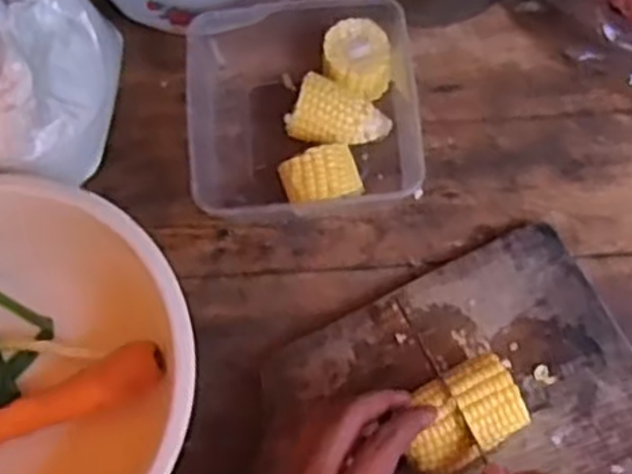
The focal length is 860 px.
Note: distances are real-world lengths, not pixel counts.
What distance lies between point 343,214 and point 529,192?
13.6 cm

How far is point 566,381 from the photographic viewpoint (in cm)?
56.5

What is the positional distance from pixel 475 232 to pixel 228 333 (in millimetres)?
187

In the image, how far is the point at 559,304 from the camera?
578 millimetres

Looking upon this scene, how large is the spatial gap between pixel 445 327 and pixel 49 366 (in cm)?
26.2

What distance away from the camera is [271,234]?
2.029 feet

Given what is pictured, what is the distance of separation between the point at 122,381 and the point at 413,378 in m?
0.19

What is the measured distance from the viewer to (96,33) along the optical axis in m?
0.60

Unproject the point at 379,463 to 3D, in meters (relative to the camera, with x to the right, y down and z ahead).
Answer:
(0.035, 0.124, 0.479)

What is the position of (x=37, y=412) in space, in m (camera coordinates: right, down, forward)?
(-0.176, 0.110, 0.552)

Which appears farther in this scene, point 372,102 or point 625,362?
point 372,102

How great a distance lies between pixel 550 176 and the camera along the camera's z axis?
0.62m

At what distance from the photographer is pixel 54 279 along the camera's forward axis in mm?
574

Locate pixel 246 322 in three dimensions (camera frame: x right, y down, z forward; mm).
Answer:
(-47, 59, 596)

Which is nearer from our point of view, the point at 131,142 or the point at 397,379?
the point at 397,379

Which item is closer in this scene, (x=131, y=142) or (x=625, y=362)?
(x=625, y=362)

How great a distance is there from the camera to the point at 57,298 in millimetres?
583

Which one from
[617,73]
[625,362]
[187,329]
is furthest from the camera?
[617,73]

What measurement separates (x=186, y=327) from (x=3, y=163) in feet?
0.54

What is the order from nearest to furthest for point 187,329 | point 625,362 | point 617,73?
point 187,329 → point 625,362 → point 617,73

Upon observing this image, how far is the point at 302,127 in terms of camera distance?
602mm

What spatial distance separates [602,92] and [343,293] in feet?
0.80

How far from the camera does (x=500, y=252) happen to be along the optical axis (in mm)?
589
